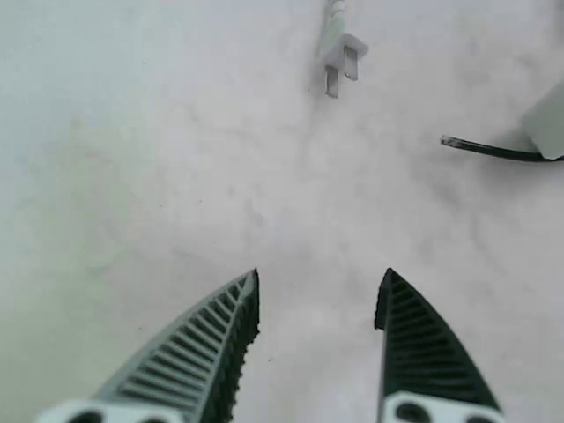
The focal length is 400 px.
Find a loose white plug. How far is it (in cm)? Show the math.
Position in the image: (340, 54)
Edge pixels: (317, 44), (365, 53)
Apparent size = √((365 - 317)² + (53 - 44)²) = 49 px
True size ≈ 2.1 cm
Depth = focal length · true size / apparent size = 400 · 2.1 / 49 = 17.1 cm
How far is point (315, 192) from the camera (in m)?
0.164
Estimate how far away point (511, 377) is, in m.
0.142
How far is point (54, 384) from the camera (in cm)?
17.3
